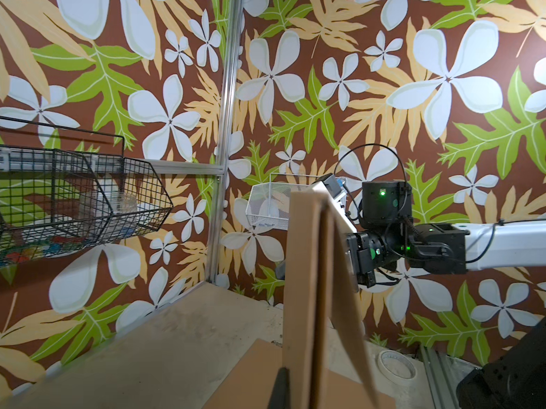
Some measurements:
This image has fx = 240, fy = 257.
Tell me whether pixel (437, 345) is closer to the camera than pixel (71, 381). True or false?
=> false
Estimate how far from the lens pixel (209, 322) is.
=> 25.4 inches
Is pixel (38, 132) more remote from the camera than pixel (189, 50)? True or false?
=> false
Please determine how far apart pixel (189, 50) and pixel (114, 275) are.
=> 22.0 inches
